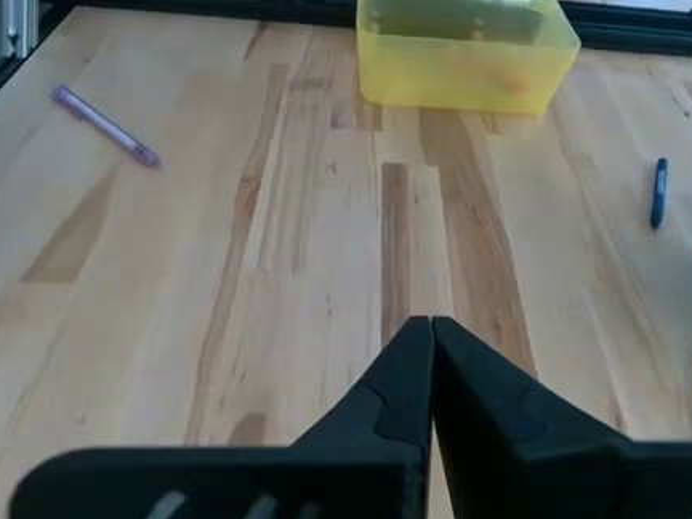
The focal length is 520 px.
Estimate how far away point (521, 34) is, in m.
0.50
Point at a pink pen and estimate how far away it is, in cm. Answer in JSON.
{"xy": [82, 111], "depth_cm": 40.3}
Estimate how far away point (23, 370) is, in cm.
26.4
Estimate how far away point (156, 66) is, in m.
0.46
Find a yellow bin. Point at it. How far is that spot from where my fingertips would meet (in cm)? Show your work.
Where the fingertips would meet: at (436, 337), depth ≈ 10.9 cm
Yellow bin: at (466, 42), depth ≈ 40.8 cm
Forward = object depth - fingertip depth = 40.8 - 10.9 = 29.9 cm
Right of the fingertips ≈ 5.3 cm
Down from the fingertips ≈ -18.2 cm
Total distance = √(forward² + right² + down²) = √(29.9² + 5.3² + (-18.2)²) = 35.4 cm
